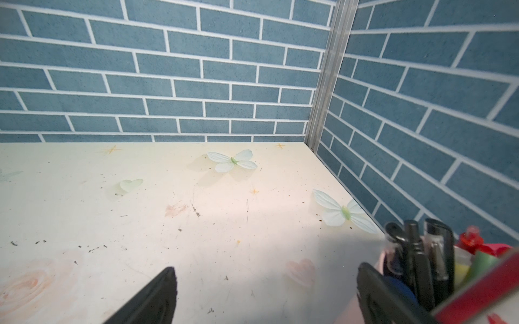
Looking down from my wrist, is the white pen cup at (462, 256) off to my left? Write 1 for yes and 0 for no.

0

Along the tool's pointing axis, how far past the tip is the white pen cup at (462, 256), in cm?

Approx. 2.1 cm

